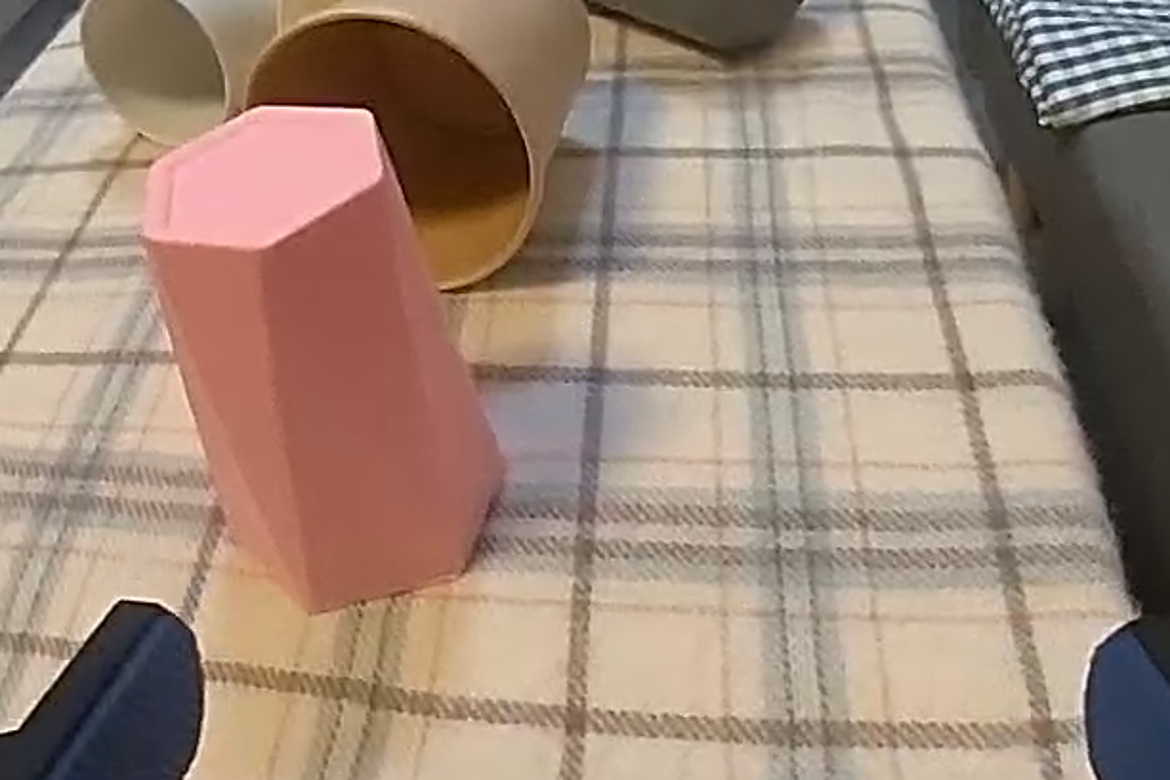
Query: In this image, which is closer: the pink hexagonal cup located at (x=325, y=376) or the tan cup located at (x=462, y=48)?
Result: pink hexagonal cup
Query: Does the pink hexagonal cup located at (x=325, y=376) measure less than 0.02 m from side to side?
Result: No
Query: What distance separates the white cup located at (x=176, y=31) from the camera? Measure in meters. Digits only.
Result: 0.408
